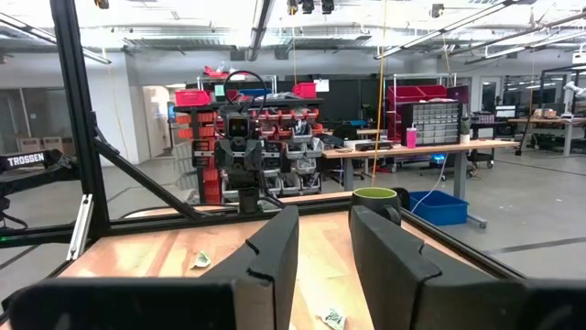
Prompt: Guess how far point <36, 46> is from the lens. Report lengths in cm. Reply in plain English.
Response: The distance from the camera to point <36, 46> is 472.5 cm.

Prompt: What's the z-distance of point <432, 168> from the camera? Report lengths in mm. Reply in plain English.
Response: The camera sees point <432, 168> at a depth of 4632 mm.

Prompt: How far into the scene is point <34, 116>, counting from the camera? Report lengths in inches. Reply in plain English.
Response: Point <34, 116> has a depth from the camera of 190.4 in.

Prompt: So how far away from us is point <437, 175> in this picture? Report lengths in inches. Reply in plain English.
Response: In this image, the depth of point <437, 175> is roughly 165.2 in.

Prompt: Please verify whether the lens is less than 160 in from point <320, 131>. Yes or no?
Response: Yes.

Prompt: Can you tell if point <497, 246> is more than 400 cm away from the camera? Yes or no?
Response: No.

